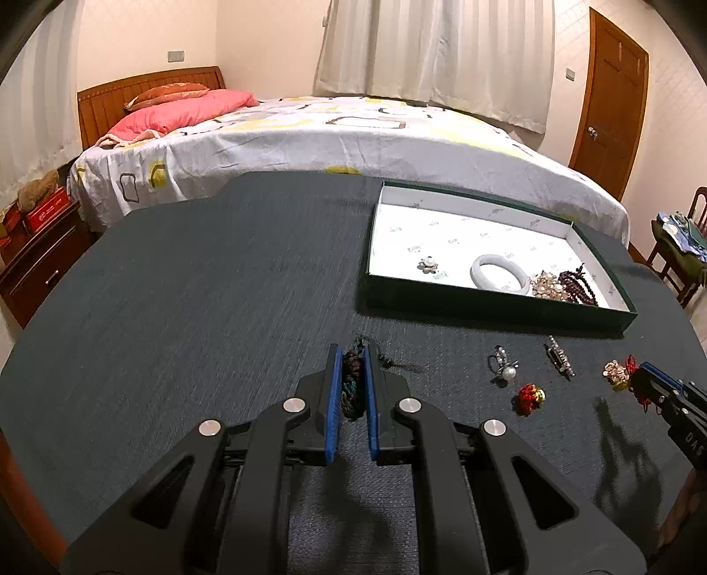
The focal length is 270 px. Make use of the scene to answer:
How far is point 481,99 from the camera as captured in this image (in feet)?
4.511

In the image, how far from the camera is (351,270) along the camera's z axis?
26.6 cm

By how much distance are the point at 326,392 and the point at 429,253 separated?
24.1 cm

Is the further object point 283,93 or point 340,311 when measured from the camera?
point 283,93

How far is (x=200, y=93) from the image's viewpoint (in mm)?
998

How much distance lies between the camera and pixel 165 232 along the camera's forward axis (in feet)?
1.031

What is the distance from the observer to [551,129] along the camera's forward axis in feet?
4.680

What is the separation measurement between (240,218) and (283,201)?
0.074 meters

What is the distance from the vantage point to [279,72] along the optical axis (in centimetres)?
151.4

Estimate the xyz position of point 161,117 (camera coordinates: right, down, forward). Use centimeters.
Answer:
(-78.0, -68.6, 74.3)

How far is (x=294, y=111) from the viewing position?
904 millimetres

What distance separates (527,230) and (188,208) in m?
0.540

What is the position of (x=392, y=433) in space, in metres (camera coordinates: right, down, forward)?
(0.011, 0.040, 0.066)

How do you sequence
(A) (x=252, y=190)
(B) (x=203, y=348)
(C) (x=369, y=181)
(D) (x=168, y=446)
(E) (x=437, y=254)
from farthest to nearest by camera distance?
1. (C) (x=369, y=181)
2. (A) (x=252, y=190)
3. (E) (x=437, y=254)
4. (B) (x=203, y=348)
5. (D) (x=168, y=446)

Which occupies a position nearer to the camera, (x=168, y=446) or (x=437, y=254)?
(x=168, y=446)

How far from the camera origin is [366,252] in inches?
11.46

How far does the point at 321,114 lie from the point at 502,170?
24.66 inches

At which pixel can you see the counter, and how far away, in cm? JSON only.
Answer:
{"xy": [177, 287], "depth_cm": 23.7}
